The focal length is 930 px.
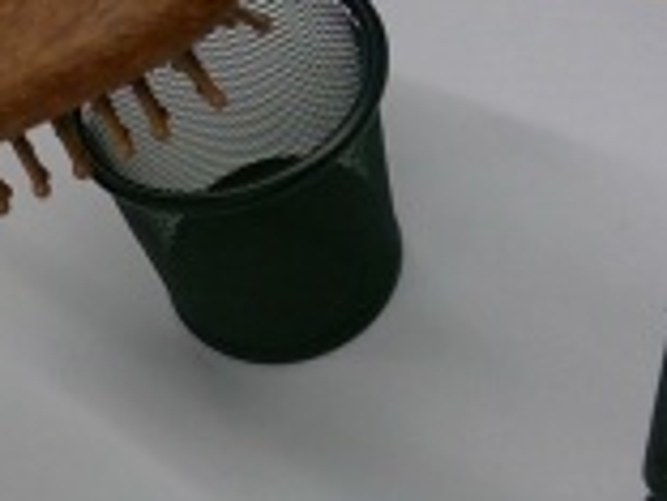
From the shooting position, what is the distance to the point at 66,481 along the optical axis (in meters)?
0.30

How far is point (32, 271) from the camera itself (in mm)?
344

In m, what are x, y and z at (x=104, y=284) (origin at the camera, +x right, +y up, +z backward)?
(-0.085, -0.013, -0.337)

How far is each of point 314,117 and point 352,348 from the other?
0.08 meters

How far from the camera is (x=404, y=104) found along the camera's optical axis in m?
0.36

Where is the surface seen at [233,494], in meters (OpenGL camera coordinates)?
(-0.032, -0.076, -0.289)

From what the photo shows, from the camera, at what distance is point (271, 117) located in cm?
31.3

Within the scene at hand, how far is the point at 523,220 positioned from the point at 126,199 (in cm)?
14.8

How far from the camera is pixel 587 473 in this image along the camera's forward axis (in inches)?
11.11

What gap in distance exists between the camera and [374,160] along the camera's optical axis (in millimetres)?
270

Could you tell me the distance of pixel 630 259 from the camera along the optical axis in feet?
1.04

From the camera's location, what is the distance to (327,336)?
0.31 m

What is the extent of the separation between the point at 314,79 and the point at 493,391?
4.33 inches

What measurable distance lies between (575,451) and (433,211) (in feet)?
0.31

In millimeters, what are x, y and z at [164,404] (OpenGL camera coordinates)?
(-57, -52, -309)

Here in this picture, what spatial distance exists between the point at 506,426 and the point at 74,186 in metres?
0.19

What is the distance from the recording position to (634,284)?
12.28 inches
